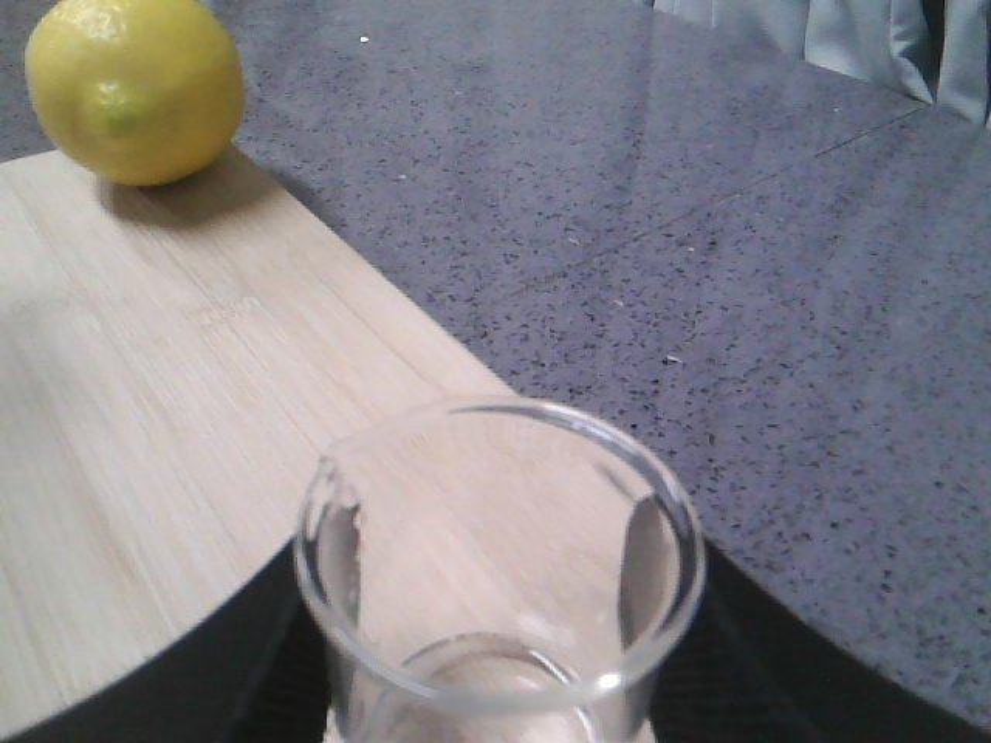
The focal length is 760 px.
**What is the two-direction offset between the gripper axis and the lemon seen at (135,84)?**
107 mm to the left / 67 mm up

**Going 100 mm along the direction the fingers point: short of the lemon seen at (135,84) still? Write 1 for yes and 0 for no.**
1

